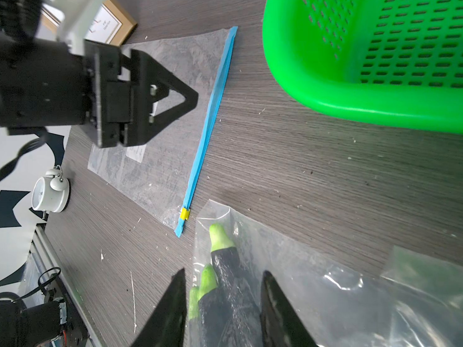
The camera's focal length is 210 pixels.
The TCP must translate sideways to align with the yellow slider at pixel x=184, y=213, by 0.06 m left.
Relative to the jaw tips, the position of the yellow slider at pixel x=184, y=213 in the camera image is higher.
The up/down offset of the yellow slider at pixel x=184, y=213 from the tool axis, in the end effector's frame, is 0.09 m down.
